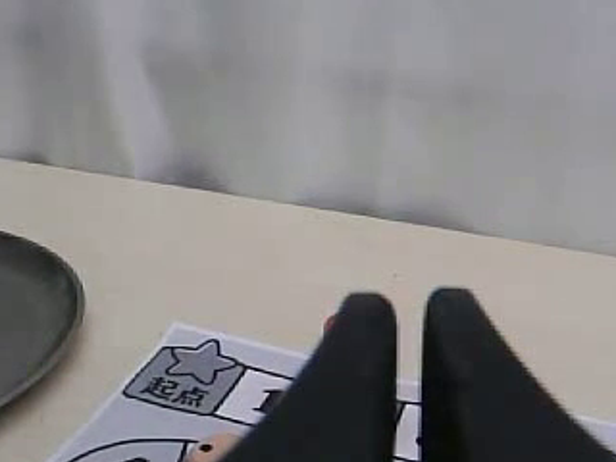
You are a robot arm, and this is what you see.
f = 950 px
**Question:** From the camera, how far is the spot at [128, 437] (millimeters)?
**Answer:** 494 millimeters

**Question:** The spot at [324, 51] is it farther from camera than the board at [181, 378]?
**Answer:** yes

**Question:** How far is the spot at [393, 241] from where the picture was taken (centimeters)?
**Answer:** 70.9 centimeters

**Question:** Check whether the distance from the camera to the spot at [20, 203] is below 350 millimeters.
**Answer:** no

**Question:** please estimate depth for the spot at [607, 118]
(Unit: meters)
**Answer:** 0.666 meters

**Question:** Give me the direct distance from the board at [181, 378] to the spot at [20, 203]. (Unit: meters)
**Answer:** 0.274 meters

